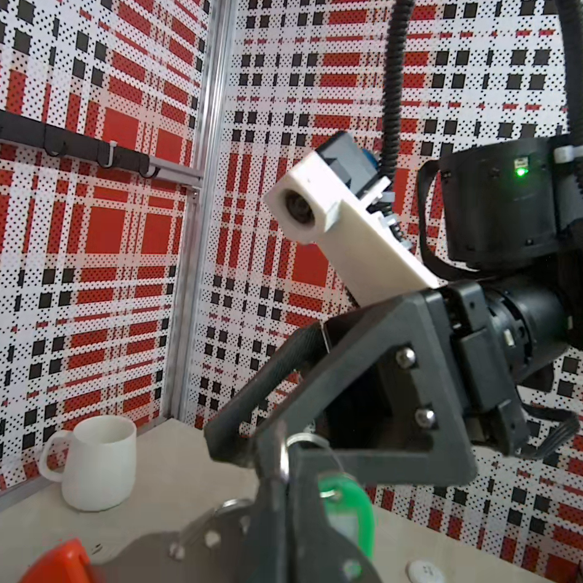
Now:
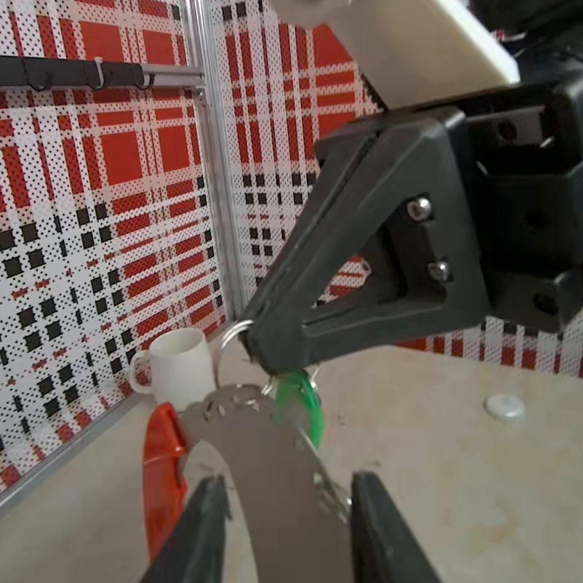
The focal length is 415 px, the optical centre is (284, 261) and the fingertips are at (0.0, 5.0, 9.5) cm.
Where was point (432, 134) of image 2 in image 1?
[413, 301]
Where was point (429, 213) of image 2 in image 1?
[414, 362]
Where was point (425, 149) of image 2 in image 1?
[408, 310]
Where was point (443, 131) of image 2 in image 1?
[422, 301]
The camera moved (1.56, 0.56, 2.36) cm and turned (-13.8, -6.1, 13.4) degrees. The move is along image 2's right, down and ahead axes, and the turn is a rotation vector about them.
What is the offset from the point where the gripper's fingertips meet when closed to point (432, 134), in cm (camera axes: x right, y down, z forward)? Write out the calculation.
Match in image 1: (413, 301)
Lens distortion: small, but non-square pixels can throw off triangulation
Depth by eye ≈ 12.0 cm
Right of the camera ≈ 4.3 cm
Down from the camera ≈ -3.4 cm
From the fingertips = (right, down, depth) - fingertips = (4.3, -3.4, 12.0) - (0.0, 5.0, 9.5) = (4.3, -8.4, 2.5) cm
Between the fingers? no
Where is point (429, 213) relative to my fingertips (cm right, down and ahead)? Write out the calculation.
Match in image 1: (414, 362)
Lens distortion: small, but non-square pixels can throw off triangulation
Depth by eye ≈ 12.6 cm
Right of the camera = (x - centre x) × depth / focal length = (429 - 284) × 12.6 / 415 = 4.4 cm
Down from the camera = (y - centre y) × depth / focal length = (213 - 261) × 12.6 / 415 = -1.5 cm
From the fingertips = (right, down, depth) - fingertips = (4.4, -1.5, 12.6) - (0.0, 5.0, 9.5) = (4.4, -6.5, 3.1) cm
Between the fingers? no
